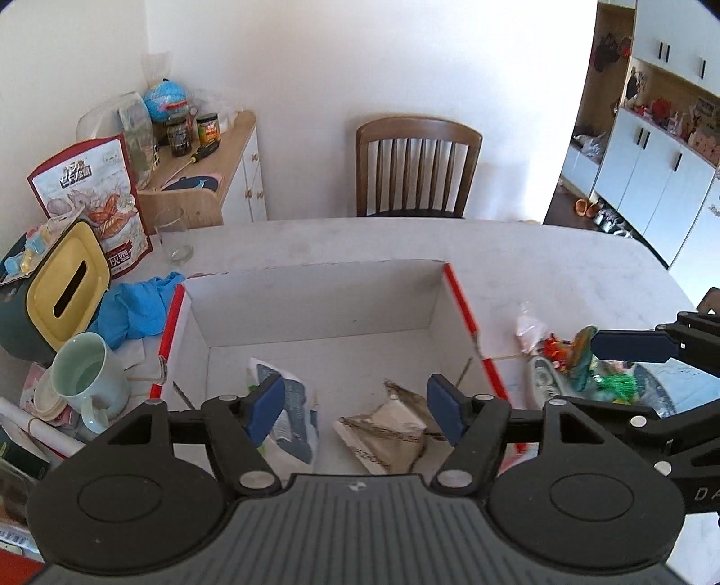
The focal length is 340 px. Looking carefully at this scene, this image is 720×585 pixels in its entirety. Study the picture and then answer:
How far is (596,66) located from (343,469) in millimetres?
3472

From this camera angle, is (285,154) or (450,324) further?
(285,154)

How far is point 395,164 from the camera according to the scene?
1104mm

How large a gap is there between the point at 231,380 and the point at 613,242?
0.800 meters

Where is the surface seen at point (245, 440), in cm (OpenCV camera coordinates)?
(-2.7, 3.5, 7.5)

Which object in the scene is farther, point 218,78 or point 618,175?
point 618,175

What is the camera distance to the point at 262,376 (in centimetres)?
29.0

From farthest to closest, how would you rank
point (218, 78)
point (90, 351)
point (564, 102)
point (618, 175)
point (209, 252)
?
1. point (618, 175)
2. point (564, 102)
3. point (218, 78)
4. point (209, 252)
5. point (90, 351)

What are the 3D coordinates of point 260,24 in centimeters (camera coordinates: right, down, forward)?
(-29.4, -84.1, 74.1)

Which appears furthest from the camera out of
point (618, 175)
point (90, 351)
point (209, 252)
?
point (618, 175)

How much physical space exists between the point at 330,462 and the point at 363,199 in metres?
0.985

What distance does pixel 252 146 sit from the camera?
0.912 m

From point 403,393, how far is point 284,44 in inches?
41.19

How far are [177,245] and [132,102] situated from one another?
434 millimetres

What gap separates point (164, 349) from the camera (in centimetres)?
25.2

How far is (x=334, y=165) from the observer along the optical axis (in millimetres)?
1146

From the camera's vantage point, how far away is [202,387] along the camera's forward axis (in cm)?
33.2

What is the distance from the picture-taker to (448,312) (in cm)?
33.5

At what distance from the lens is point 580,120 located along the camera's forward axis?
231.9cm

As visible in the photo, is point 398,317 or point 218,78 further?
point 218,78

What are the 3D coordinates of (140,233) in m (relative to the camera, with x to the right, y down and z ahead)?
(-0.360, -0.110, 0.469)

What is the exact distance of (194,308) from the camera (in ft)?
1.092

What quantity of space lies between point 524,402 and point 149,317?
472 millimetres
